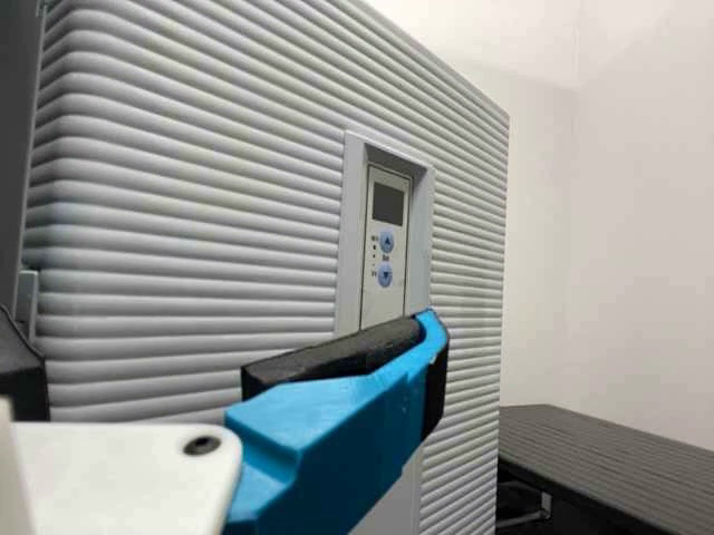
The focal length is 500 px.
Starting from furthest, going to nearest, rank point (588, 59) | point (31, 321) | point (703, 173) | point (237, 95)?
point (588, 59), point (703, 173), point (237, 95), point (31, 321)

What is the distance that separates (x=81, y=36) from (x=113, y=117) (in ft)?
0.091

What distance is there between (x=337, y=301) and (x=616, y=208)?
73.5 cm

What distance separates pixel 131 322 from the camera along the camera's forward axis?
0.172 metres

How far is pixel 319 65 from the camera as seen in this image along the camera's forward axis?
9.20 inches

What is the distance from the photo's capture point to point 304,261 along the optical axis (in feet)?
0.743

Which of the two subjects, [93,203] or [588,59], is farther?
[588,59]

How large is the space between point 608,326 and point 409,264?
660mm

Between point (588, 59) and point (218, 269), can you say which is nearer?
point (218, 269)

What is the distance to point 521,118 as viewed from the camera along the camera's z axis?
84.1cm

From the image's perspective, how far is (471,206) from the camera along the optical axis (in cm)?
34.2

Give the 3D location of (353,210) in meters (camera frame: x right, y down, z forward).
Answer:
(0.000, -0.027, 0.250)

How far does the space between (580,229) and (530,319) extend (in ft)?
0.620

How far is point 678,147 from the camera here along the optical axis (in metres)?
0.749

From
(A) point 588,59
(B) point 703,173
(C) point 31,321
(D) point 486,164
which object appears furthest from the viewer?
(A) point 588,59

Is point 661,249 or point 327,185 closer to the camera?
point 327,185

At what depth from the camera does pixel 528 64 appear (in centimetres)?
85.1

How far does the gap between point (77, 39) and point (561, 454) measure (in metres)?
0.482

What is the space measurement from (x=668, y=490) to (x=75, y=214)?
43.8 cm

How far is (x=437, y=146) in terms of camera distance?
12.15 inches

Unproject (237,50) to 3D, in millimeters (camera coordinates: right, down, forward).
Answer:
(-47, -86, 202)

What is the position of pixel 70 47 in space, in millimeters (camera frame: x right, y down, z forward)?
(-93, -72, 167)

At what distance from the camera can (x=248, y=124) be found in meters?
0.205
